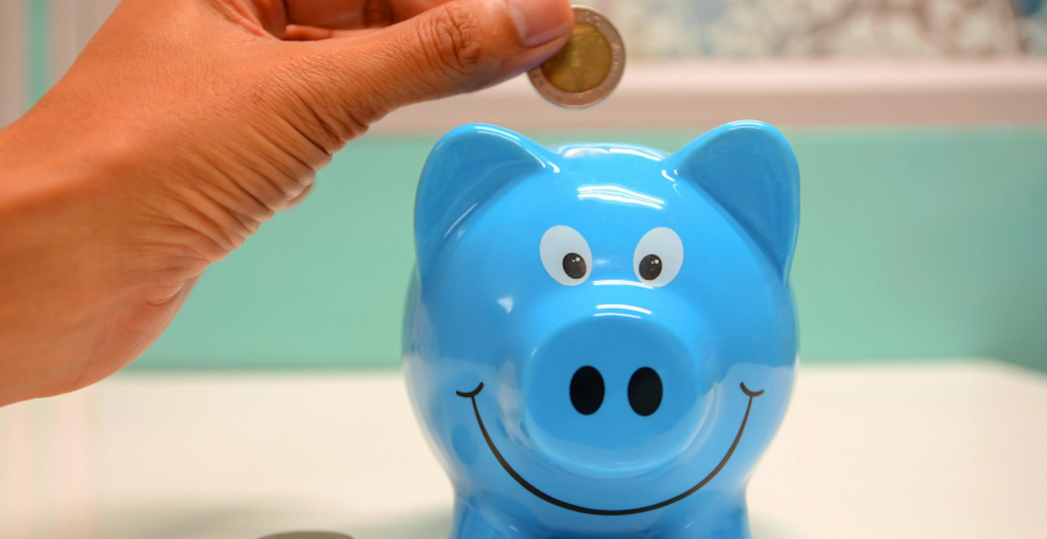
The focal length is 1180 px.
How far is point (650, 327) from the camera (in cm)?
25.2
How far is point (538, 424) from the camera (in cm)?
25.6
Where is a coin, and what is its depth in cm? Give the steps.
Location: (582, 63)
Endpoints: (554, 103), (611, 24)
Span in the image = sqrt((611 - 554)**2 + (103 - 24)**2) = 97 px
Real span ~ 2.6 cm
Depth = focal length * real span / span in the image = 1180 * 2.6 / 97 = 31.6 cm
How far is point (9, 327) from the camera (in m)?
0.28
